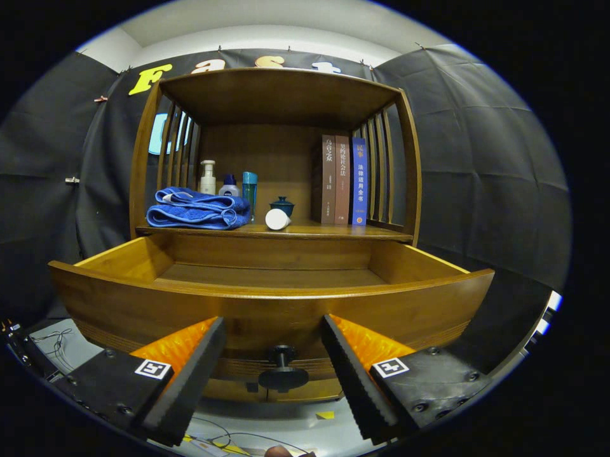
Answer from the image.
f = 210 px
<question>depth of the surface at (340, 212)</question>
<answer>about 53.5 centimetres</answer>
<question>depth of the countertop at (307, 231)</question>
<answer>about 36.8 centimetres</answer>
<question>depth of the surface at (392, 324)</question>
<answer>about 15.4 centimetres</answer>
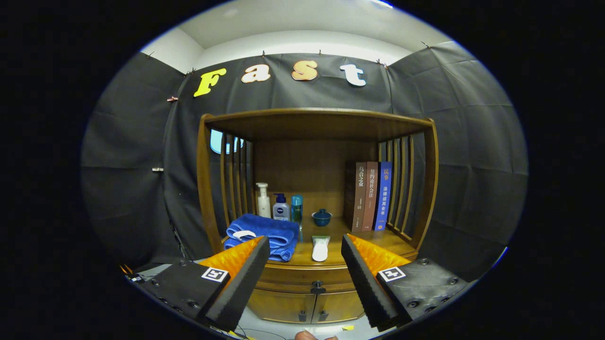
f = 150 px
<question>depth of the surface at (408, 178)</question>
<answer>about 38.3 centimetres</answer>
<question>depth of the white tube at (320, 248)</question>
<answer>about 35.2 centimetres</answer>
<question>depth of the closed drawer at (302, 276)</question>
<answer>about 29.6 centimetres</answer>
